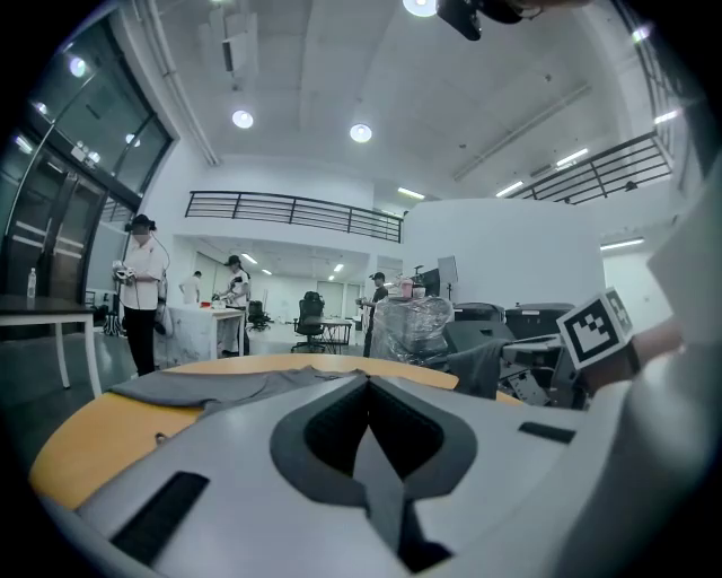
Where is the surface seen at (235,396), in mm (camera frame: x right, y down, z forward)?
(-287, 234, 288)

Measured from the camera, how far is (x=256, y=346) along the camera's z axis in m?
3.150

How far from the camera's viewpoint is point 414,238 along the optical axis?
405.5 cm

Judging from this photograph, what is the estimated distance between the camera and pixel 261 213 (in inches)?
146.45

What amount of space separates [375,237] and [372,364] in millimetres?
4189

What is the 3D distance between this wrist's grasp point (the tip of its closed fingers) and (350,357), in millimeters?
689

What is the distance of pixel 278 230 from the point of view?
3746mm

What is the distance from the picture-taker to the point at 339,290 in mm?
8275

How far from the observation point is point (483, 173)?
4.675 meters

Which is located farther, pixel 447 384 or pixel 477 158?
pixel 477 158

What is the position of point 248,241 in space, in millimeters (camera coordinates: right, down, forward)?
(-2928, -1272, 3744)

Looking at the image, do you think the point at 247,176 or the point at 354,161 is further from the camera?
the point at 354,161

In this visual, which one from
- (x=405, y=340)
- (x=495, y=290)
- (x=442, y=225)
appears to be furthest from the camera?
(x=442, y=225)

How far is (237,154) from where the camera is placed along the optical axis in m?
3.450

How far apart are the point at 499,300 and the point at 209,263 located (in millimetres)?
7954

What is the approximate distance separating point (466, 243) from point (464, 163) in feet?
14.620

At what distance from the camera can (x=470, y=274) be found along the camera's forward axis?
2.380m

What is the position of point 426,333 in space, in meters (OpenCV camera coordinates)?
(0.448, 0.305, 1.169)

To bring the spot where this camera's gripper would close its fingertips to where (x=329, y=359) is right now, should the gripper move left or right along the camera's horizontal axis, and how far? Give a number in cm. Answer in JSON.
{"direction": "left", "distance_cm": 15.5}

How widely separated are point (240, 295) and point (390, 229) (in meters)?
4.081

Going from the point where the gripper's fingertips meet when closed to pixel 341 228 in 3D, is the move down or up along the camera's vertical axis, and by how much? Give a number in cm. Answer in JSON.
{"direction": "up", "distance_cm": 172.8}

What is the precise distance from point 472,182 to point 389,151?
3413 mm

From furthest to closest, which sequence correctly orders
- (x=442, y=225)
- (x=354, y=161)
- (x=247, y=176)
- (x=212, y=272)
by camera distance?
(x=212, y=272) → (x=354, y=161) → (x=247, y=176) → (x=442, y=225)

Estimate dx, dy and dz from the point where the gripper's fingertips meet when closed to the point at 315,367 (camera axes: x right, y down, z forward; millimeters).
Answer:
(-188, 226, 471)

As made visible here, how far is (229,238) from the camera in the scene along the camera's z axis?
3.549m

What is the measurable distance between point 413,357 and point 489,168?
22.954 feet

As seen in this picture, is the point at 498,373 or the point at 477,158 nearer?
the point at 498,373
